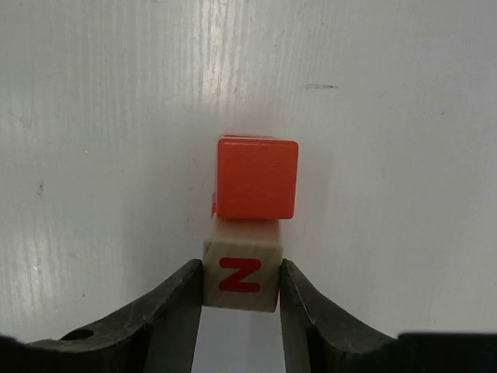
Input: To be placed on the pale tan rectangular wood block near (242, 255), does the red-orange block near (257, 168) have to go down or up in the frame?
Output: Down.
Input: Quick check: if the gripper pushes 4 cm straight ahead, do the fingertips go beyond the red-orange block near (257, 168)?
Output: Yes.
